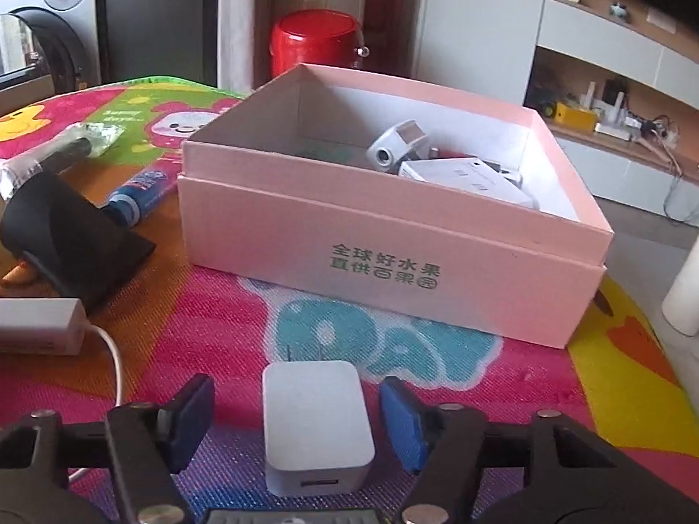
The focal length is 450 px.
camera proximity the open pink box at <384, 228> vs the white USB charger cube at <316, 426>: The white USB charger cube.
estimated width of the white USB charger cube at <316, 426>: 3.5 centimetres.
